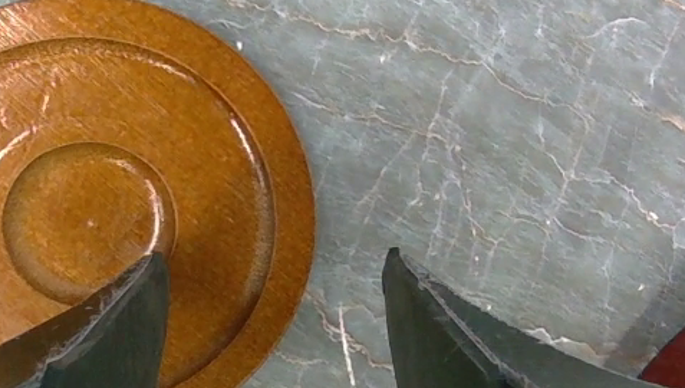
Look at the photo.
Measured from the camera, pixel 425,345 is 109 mm away.
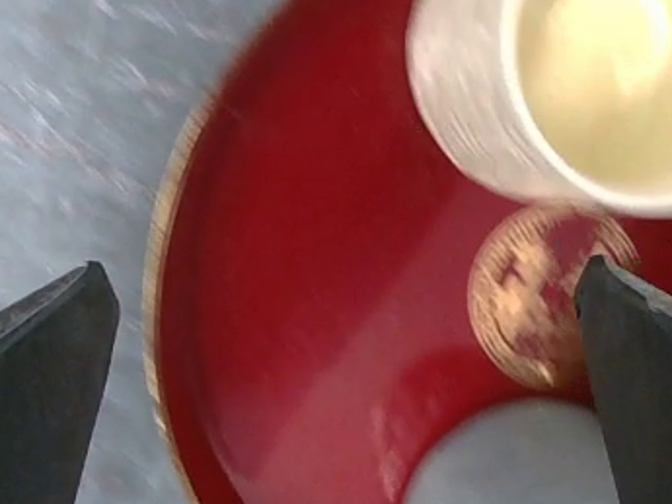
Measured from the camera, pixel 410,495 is 322 mm away.
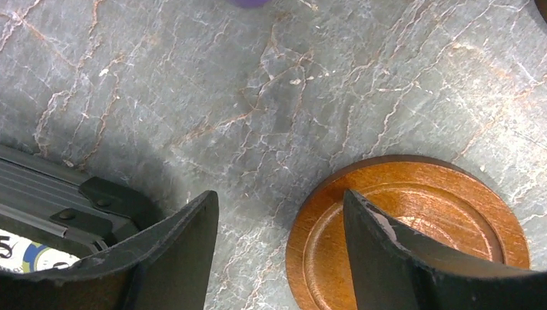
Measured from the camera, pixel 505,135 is 138 mm away.
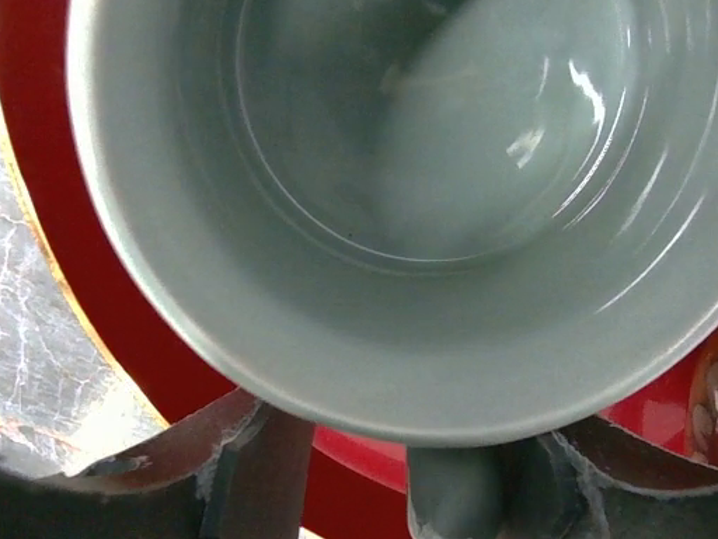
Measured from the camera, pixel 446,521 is 101 mm away.
